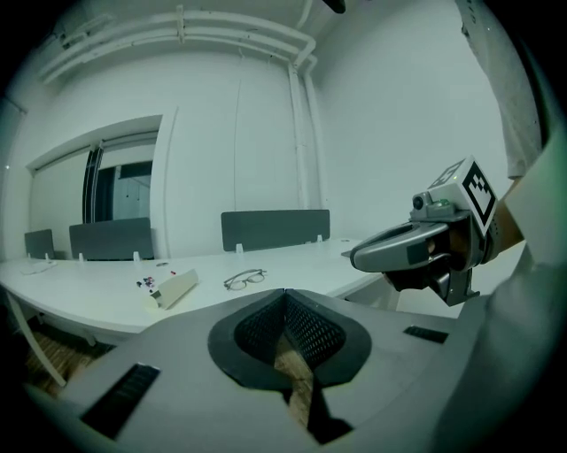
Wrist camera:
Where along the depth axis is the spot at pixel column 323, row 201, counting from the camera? 114.6 cm.
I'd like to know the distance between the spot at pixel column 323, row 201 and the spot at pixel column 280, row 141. 65.6 cm.
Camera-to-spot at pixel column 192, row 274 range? 38.5 cm.
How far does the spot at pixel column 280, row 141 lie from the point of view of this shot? 106.0 cm.
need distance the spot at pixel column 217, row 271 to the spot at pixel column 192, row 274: 14.7 cm.
